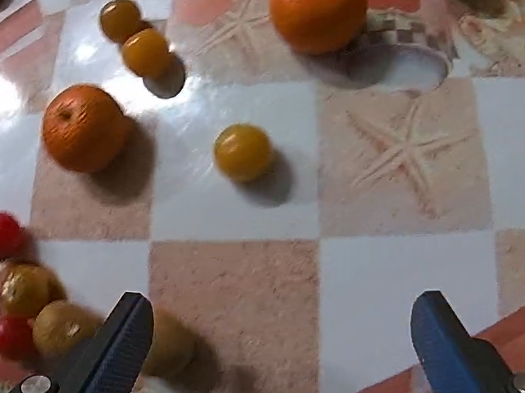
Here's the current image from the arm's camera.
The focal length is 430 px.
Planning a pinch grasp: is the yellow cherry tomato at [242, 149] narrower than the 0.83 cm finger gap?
Nope

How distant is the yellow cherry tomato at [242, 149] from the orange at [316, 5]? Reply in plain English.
Straight line: 5.9 cm.

